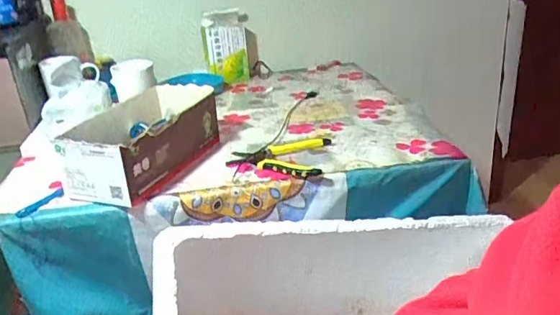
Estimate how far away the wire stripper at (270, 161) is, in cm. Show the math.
Edge pixels: (225, 162), (332, 144)
True size ≈ 17.4 cm
Size in the image = √((332 − 225)² + (162 − 144)²) = 109 px
Focal length ≈ 500 px
Distance from the camera = focal length × true size / size in the image = 500 × 17.4 / 109 = 79.8 cm
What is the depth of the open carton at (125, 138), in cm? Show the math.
Edge pixels: (63, 186), (216, 109)
True size ≈ 27.5 cm
Size in the image = √((216 − 63)² + (186 − 109)²) = 171 px
Distance from the camera = focal length × true size / size in the image = 500 × 27.5 / 171 = 80.4 cm
